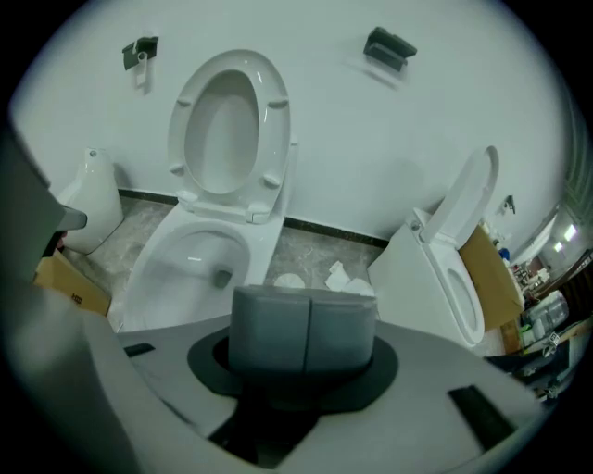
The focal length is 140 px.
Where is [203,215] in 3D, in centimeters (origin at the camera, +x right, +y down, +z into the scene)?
(-28.4, -6.7, 38.3)

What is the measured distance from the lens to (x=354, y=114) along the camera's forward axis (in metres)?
0.451

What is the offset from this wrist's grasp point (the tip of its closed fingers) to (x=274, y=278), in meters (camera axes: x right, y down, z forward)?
(-0.104, 0.168, 0.618)

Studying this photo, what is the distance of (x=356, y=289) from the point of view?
2.441ft

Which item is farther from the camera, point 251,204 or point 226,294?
point 226,294

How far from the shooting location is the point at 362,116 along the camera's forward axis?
1.481 feet

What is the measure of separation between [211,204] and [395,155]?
2.714 ft

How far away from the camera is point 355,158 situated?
0.602m

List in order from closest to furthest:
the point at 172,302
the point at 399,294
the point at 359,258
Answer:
the point at 172,302 → the point at 399,294 → the point at 359,258

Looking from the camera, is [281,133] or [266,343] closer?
[266,343]

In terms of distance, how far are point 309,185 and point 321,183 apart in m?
0.072

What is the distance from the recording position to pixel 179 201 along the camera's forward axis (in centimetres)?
36.2

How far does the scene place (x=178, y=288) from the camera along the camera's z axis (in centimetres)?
35.5

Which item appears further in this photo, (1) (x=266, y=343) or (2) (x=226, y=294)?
(2) (x=226, y=294)

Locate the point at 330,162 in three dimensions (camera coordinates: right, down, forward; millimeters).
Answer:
(171, -368, 631)

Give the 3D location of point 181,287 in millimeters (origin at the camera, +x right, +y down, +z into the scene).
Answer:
(-376, 166, 368)

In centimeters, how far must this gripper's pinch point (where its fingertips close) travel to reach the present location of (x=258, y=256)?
26.0

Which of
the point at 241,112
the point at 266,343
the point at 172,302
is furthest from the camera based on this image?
the point at 172,302

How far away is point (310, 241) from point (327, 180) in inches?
16.32

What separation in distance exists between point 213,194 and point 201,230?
0.132 metres

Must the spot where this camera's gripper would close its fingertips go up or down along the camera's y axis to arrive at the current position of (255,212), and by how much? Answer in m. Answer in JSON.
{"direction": "up", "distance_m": 0.123}

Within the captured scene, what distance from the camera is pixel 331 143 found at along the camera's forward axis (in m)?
0.564

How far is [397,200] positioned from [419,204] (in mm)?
179

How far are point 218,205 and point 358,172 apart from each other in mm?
664

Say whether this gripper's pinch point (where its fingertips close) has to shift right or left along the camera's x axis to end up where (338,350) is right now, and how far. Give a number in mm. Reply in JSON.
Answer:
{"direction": "right", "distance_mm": 29}

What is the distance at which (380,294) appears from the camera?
2.310 ft

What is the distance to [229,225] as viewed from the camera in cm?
39.7
